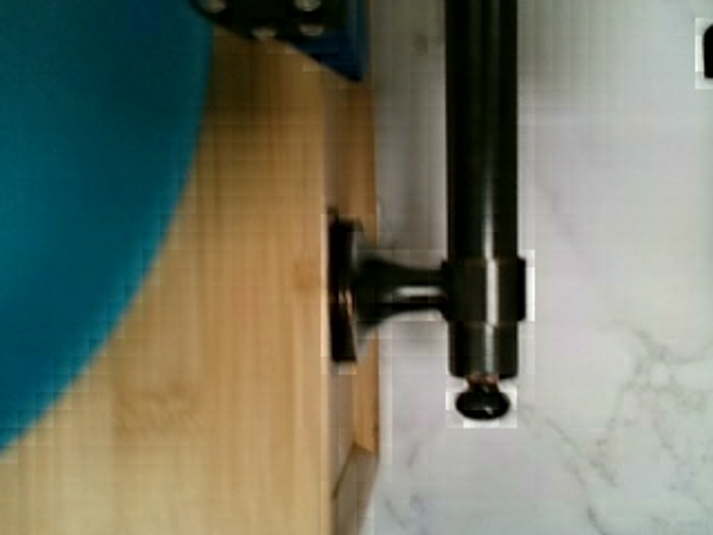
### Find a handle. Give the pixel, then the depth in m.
x=482, y=190, 0.193 meters

